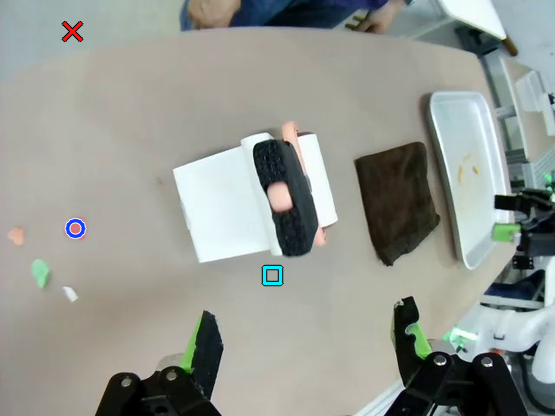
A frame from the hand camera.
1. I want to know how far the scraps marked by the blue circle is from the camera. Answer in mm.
265 millimeters.
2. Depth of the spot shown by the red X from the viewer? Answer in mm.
918 millimeters.
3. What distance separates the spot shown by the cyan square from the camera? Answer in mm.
368 millimeters.
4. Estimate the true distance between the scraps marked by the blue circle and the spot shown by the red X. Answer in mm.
1169 millimeters.
